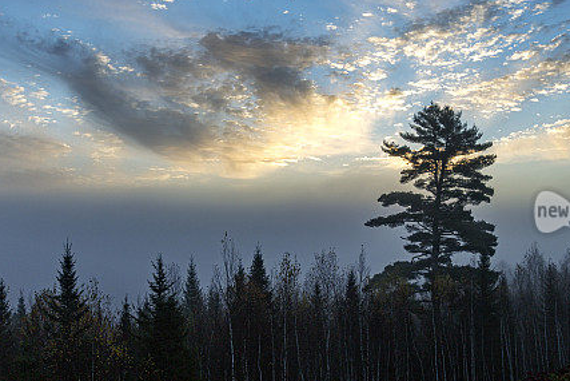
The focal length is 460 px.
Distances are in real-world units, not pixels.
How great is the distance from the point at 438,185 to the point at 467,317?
12602mm

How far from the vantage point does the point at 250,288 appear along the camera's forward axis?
2962 cm

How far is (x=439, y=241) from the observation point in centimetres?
2843

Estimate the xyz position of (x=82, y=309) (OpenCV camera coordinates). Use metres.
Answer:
(-12.07, 7.22, 27.42)

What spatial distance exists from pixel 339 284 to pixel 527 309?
920 inches

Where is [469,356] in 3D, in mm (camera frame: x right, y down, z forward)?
(14706, 13295, 35493)

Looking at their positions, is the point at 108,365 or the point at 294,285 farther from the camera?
the point at 294,285

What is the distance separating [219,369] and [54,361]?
9.77 m

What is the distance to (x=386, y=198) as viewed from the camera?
2888cm

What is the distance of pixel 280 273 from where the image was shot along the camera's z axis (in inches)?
1216

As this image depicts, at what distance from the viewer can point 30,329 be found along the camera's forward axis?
1450 inches

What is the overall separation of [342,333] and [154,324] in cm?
1270

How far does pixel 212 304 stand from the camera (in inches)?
1665

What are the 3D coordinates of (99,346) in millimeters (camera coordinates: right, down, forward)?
(-10907, 9332, 26954)

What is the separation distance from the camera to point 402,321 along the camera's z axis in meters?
32.8

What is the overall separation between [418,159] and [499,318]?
1864cm

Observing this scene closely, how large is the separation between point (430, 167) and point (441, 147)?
1408mm

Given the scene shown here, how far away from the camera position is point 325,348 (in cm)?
3112

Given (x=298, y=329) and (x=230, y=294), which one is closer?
(x=230, y=294)

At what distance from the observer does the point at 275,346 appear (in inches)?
1141

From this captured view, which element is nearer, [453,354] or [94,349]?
[94,349]
